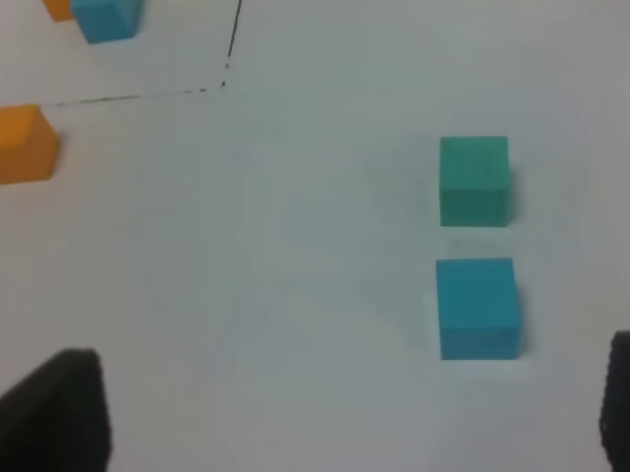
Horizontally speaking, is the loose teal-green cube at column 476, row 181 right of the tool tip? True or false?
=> True
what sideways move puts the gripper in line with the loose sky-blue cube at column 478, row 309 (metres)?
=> Laterally, the loose sky-blue cube at column 478, row 309 lies away from the gripper tips by 0.080 m to the right.
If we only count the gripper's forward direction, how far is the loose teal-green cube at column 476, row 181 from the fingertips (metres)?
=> Projected onto the approach axis, the distance from the fingertips to the loose teal-green cube at column 476, row 181 comes to 0.275 m.
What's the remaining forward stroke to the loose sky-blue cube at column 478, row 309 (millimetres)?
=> Only counting the approach direction, the loose sky-blue cube at column 478, row 309 is forward of the fingertip plane by 201 mm.
